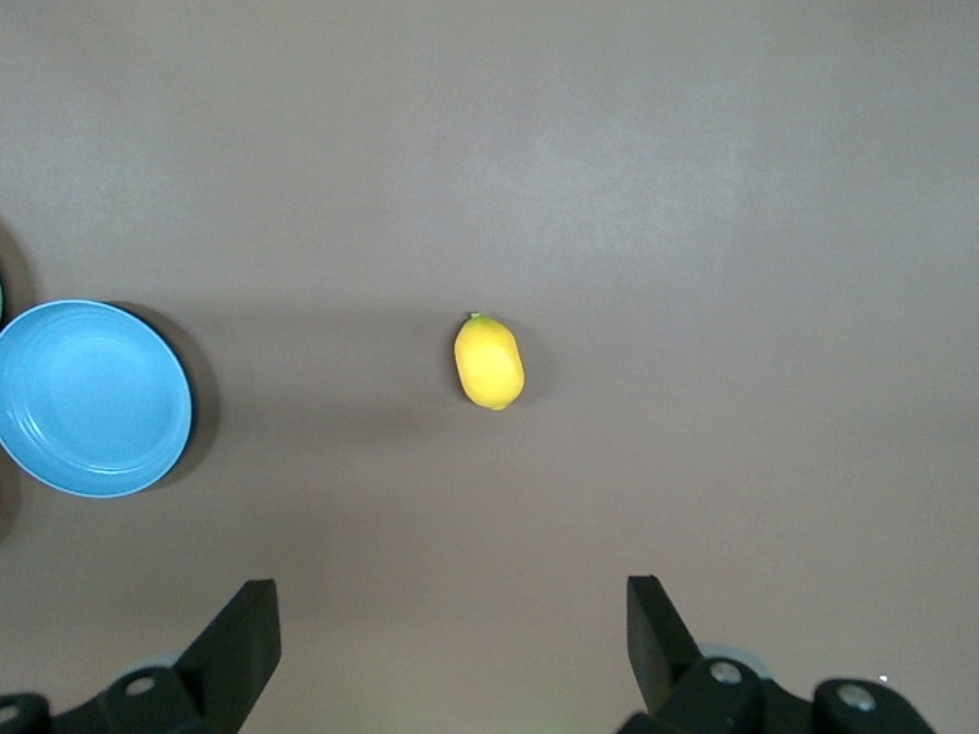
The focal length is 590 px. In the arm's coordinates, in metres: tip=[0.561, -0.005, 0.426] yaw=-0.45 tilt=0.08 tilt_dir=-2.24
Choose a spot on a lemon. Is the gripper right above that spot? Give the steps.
Lemon: pixel (487, 355)
Where the gripper would land: (483, 356)
Error right in the picture ≈ 0.003 m
Error up in the picture ≈ 0.001 m
Picture right, in the arm's axes = (cos(yaw), sin(yaw)) = (cos(-0.45), sin(-0.45)) = (0.900, -0.435)
Picture up, in the arm's axes = (-sin(yaw), cos(yaw)) = (0.435, 0.900)
Move = error right × picture right + error up × picture up = 0.003 × (0.900, -0.435) + 0.001 × (0.435, 0.900) = (0.003, 0.000) m
Target = tip + move = (0.561, -0.005) + (0.003, 0.000) = (0.564, -0.005) m
Length of the move = √(0.003² + 0.000²) = 0.003 m
Lined up (within 0.02 m)? 0.003 < 0.02, so yes
